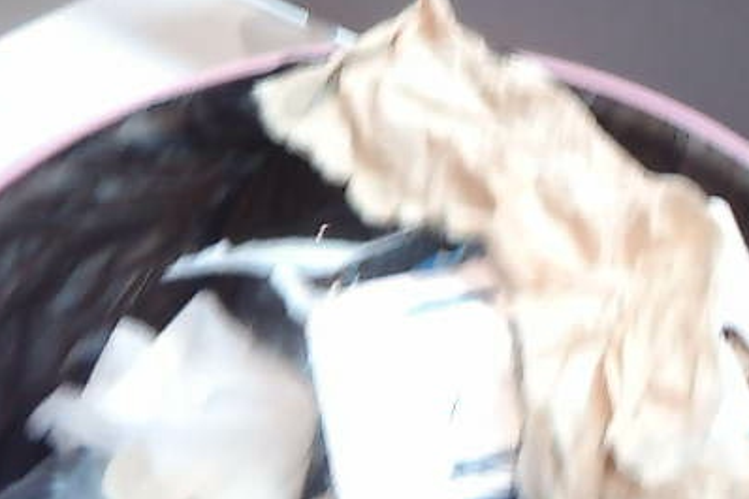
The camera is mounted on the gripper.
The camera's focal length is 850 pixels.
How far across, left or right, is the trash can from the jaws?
Left by 4.3 inches

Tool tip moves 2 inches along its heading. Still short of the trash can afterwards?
Yes

